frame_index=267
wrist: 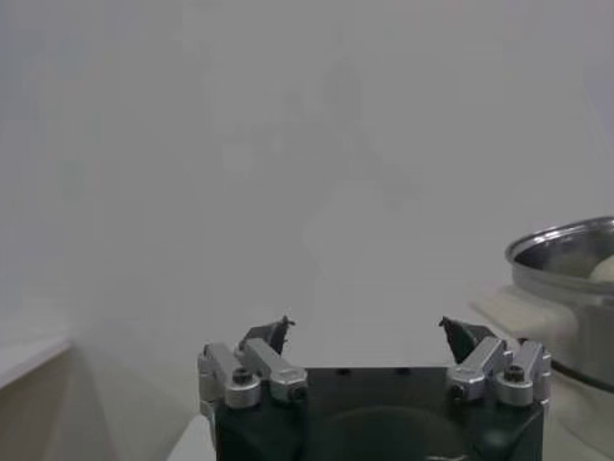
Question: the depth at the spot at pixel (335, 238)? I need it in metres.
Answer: 0.63

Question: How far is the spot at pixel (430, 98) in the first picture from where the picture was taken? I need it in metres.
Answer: 0.60

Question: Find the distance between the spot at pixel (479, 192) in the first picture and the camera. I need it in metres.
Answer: 0.62

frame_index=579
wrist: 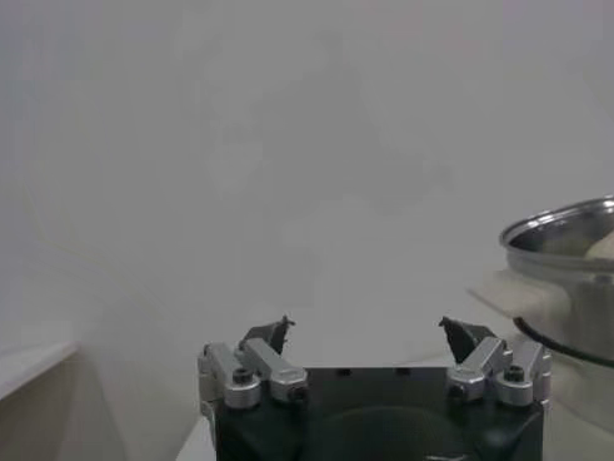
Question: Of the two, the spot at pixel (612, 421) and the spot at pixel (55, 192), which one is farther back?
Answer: spot at pixel (55, 192)

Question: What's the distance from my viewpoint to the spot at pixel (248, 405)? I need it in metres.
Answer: 0.15

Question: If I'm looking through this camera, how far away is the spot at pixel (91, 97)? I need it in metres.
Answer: 0.63

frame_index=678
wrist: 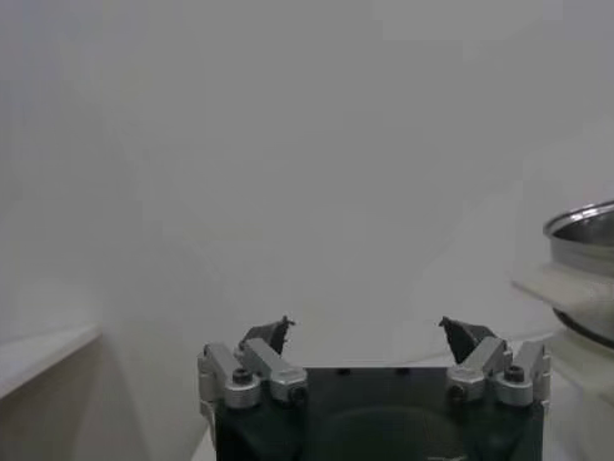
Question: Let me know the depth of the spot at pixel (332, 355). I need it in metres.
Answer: 0.66

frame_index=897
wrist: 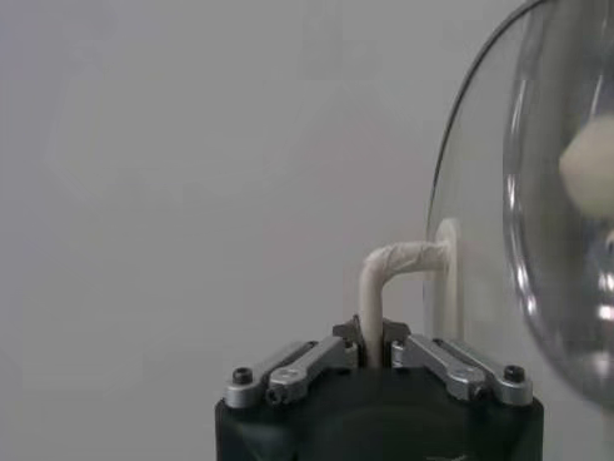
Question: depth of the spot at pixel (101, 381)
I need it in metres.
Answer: 0.56

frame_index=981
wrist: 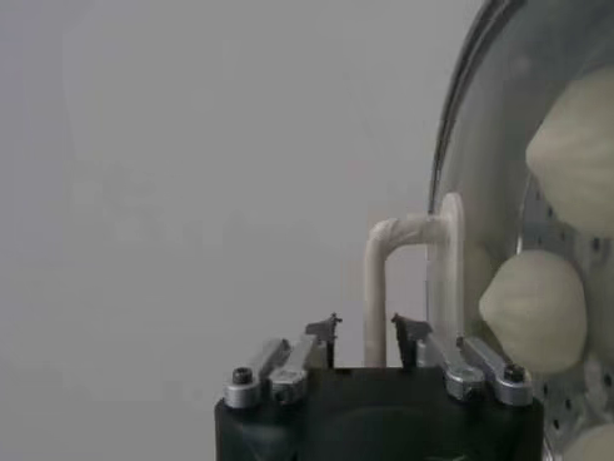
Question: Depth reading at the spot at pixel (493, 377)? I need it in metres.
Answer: 0.15

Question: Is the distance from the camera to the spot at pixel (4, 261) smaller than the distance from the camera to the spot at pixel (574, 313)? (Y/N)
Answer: N

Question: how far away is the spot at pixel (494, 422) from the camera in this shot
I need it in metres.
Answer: 0.13

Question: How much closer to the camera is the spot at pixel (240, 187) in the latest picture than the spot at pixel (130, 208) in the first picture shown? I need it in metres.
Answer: 0.11

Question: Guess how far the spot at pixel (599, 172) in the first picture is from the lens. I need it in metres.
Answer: 0.60

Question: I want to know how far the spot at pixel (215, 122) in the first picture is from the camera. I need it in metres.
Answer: 0.62

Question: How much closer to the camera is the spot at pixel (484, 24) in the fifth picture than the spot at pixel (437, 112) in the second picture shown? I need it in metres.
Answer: 0.41

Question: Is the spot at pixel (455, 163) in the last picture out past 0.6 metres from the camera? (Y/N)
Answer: N

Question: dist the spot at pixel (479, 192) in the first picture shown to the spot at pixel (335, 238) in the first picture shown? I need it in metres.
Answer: 0.23

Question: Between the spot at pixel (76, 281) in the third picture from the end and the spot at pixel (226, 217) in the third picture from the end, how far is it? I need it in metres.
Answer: 0.26

